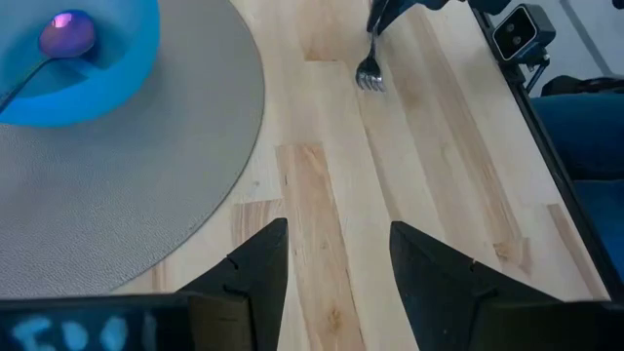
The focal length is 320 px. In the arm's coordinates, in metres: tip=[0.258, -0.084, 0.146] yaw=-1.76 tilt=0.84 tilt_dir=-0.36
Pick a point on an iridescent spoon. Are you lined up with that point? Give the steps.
Iridescent spoon: pixel (68, 34)
Going straight down, the gripper lands at: (299, 284)
Error right in the picture ≈ -0.193 m
Error up in the picture ≈ 0.186 m
Picture right, in the arm's axes = (cos(yaw), sin(yaw)) = (cos(-1.76), sin(-1.76)) = (-0.188, -0.982)
Picture up, in the arm's axes = (-sin(yaw), cos(yaw)) = (0.982, -0.188)
Move = error right · picture right + error up · picture up = -0.193 · (-0.188, -0.982) + 0.186 · (0.982, -0.188) = (0.219, 0.155) m
Goal = tip + move = (0.258, -0.084) + (0.219, 0.155) = (0.477, 0.071) m
Length of the move = √(0.219² + 0.155²) = 0.268 m
Lined up (within 0.02 m)? 0.268 ≥ 0.02, so no
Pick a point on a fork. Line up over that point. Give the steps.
Fork: pixel (369, 79)
Going straight down, the gripper lands at: (299, 284)
Error right in the picture ≈ 0.059 m
Error up in the picture ≈ 0.180 m
Picture right, in the arm's axes = (cos(yaw), sin(yaw)) = (cos(-1.76), sin(-1.76)) = (-0.188, -0.982)
Picture up, in the arm's axes = (-sin(yaw), cos(yaw)) = (0.982, -0.188)
Move = error right · picture right + error up · picture up = 0.059 · (-0.188, -0.982) + 0.180 · (0.982, -0.188) = (0.166, -0.092) m
Goal = tip + move = (0.258, -0.084) + (0.166, -0.092) = (0.424, -0.176) m
Length of the move = √(0.166² + (-0.092)²) = 0.190 m
Already lined up (within 0.02 m)? 0.190 ≥ 0.02, so no
